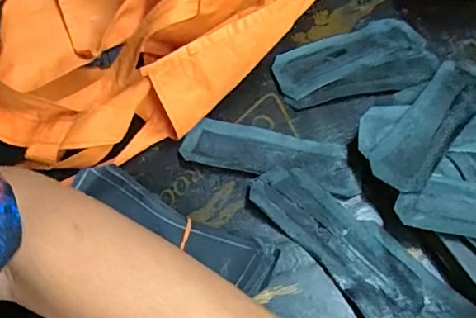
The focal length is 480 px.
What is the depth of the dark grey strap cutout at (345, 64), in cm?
44.7
